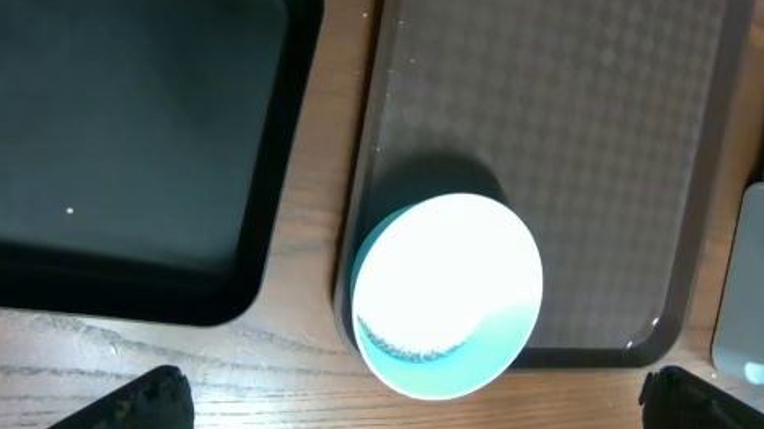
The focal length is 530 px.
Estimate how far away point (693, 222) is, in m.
0.429
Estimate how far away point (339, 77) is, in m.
0.302
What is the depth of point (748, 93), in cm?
44.6
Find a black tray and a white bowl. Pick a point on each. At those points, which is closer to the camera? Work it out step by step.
Black tray: pixel (103, 54), depth ≈ 25.5 cm
White bowl: pixel (447, 274), depth ≈ 33.4 cm
Depths: 25.5 < 33.4
Closer to the camera: black tray
